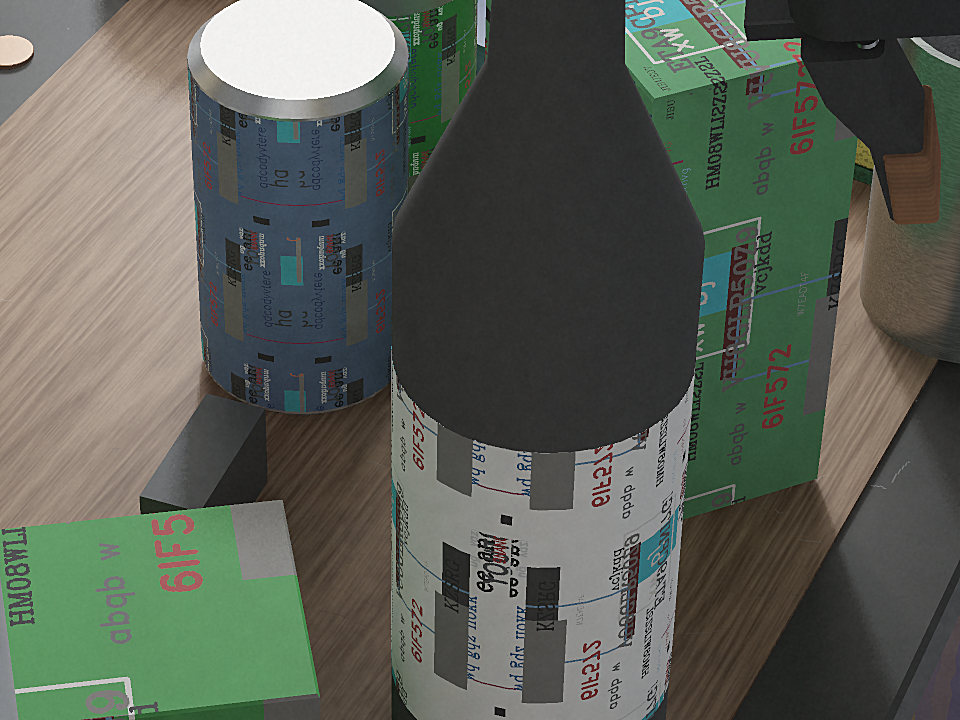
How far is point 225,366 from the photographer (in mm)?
987

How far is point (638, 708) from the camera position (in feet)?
2.73

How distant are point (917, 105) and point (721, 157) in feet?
0.62

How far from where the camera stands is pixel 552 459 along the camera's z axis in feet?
2.48

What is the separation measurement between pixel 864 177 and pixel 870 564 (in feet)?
0.62

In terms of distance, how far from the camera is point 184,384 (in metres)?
1.00

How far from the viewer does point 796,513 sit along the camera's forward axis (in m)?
0.96

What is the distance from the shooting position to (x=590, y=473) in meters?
0.76

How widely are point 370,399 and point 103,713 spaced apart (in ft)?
0.72

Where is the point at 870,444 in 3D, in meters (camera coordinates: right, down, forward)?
(0.123, 0.027, 0.987)

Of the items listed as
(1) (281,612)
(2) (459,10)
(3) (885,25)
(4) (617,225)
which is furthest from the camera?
(2) (459,10)

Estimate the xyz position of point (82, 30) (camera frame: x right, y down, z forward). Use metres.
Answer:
(-0.146, -0.121, 1.157)

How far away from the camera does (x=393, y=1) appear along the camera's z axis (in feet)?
3.34

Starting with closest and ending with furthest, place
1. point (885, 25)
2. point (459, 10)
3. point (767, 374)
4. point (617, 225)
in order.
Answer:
point (885, 25)
point (617, 225)
point (767, 374)
point (459, 10)

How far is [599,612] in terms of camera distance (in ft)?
2.61

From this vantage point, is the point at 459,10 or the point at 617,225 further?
the point at 459,10

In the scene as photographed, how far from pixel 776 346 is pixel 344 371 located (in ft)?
0.46

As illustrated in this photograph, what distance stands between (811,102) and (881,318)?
0.17m

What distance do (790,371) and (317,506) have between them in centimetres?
15.0

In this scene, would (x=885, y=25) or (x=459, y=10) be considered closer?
(x=885, y=25)

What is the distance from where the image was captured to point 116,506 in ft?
3.15

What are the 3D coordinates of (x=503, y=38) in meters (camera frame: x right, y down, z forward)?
(0.005, -0.073, 0.713)
